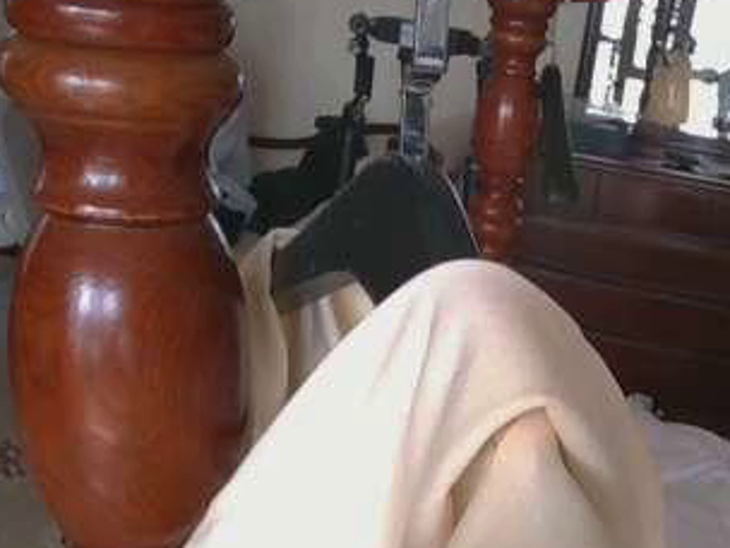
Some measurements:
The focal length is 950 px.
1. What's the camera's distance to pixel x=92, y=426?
33 cm
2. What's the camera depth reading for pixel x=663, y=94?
334 cm
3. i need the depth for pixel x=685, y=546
131 cm
